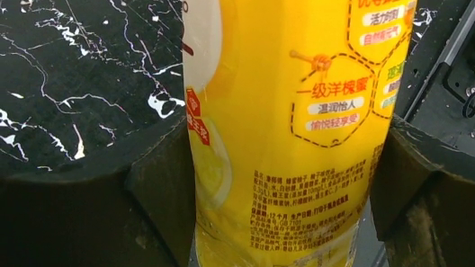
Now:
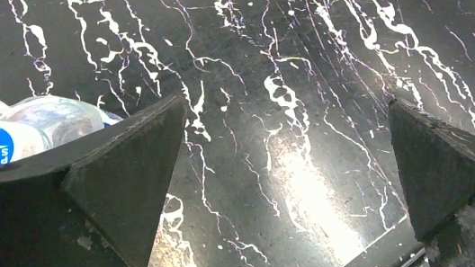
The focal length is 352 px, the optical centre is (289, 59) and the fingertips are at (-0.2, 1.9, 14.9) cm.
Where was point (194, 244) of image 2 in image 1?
out of view
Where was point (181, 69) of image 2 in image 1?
[44, 121]
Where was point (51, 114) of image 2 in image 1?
out of view
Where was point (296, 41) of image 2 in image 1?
[170, 48]
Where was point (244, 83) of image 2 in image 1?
[125, 110]
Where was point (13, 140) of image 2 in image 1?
out of view
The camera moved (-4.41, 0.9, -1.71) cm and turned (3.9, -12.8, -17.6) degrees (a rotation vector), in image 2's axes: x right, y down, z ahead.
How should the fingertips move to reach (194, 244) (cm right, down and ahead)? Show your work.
In image 1: out of view, so can't triangulate
Estimated depth: about 33.0 cm
Right of the camera: about -9.0 cm
Down from the camera: about 17.7 cm
From the fingertips = (right, down, depth) - fingertips = (-9.0, 17.7, 33.0) - (-0.2, 1.9, 14.9) = (-8.8, 15.8, 18.1) cm
Is that point where the fingertips would close? no
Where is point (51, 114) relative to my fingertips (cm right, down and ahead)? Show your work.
In image 1: out of view, so can't triangulate
Estimated depth: about 19.7 cm
Right of the camera: about -13.5 cm
Down from the camera: about 3.2 cm
From the fingertips = (right, down, depth) - fingertips = (-13.5, 3.2, 19.7) - (-0.2, 1.9, 14.9) = (-13.3, 1.3, 4.8) cm
Is that point where the fingertips would close? no
